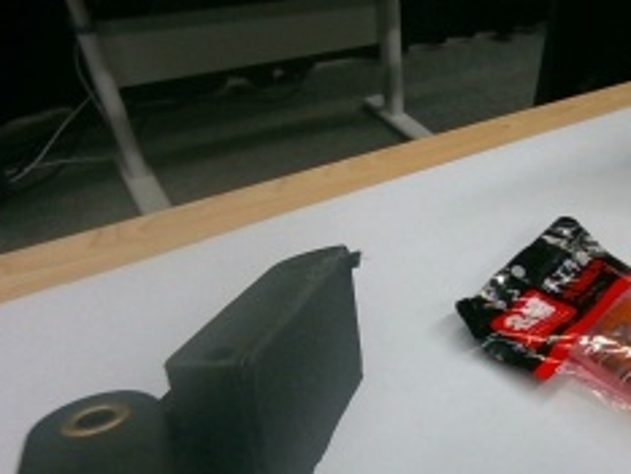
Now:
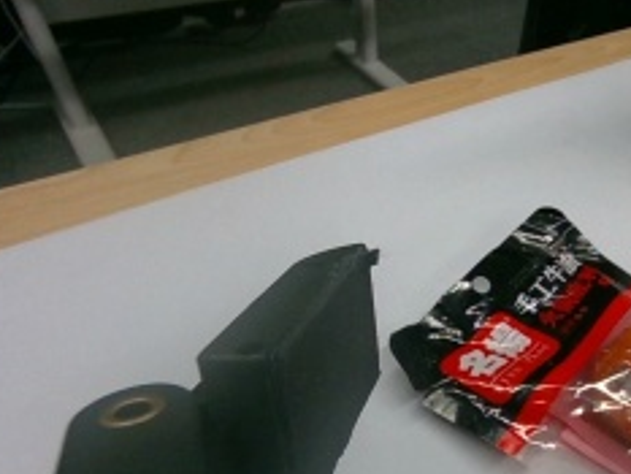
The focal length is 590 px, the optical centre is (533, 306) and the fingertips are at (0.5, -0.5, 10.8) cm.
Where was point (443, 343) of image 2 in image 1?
[493, 310]
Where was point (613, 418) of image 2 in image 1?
[614, 357]
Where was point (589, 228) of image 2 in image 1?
[596, 233]
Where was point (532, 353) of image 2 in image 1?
[556, 316]
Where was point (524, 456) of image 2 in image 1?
[552, 380]
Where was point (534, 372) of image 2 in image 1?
[558, 328]
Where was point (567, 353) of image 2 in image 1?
[581, 316]
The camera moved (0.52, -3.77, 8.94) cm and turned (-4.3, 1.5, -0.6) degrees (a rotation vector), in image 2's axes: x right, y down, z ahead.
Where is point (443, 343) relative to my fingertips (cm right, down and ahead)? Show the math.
In image 1: (493, 310)
Lens distortion: small
Without the rotation = (493, 310) rotated by (4.3, -1.5, 0.6) degrees = (478, 265)
Parallax in y = 265 - 343 = -78 px
Pixels from centre = 265 - 306 = -41 px
Depth = (focal length * move down - pixels from centre * move ahead) / parallax = (590 * (-3.77) - (-41) * 8.94) / (-78) = (-2224.3 - (-366.54)) / (-78) = -1857.76 / (-78) = 23.8 cm
Right of the camera = (x - centre x) * depth / focal length = (443 - 533) * 23.8 / 590 = -3.6 cm
Down from the camera = (y - centre y) * depth / focal length = (343 - 306) * 23.8 / 590 = 1.5 cm
Offset = (right, down, depth) - fingertips = (-3.6, 1.5, 23.8) - (0.5, -0.5, 10.8) = (-4.1, 2.0, 13.0) cm
Would closing now pinch that exact spot? no
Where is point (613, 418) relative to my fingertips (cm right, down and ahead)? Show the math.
In image 1: (614, 357)
Lens distortion: small
Without the rotation = (614, 357) rotated by (4.3, -1.5, 0.6) degrees = (598, 313)
Parallax in y = 313 - 418 = -105 px
Pixels from centre = 313 - 306 = 7 px
Depth = (focal length * move down - pixels from centre * move ahead) / parallax = (590 * (-3.77) - 7 * 8.94) / (-105) = (-2224.3 - 62.58) / (-105) = -2286.88 / (-105) = 21.8 cm
Right of the camera = (x - centre x) * depth / focal length = (613 - 533) * 21.8 / 590 = 3.0 cm
Down from the camera = (y - centre y) * depth / focal length = (418 - 306) * 21.8 / 590 = 4.1 cm
Offset = (right, down, depth) - fingertips = (3.0, 4.1, 21.8) - (0.5, -0.5, 10.8) = (2.5, 4.6, 11.0) cm
Would closing now pinch that exact spot? no
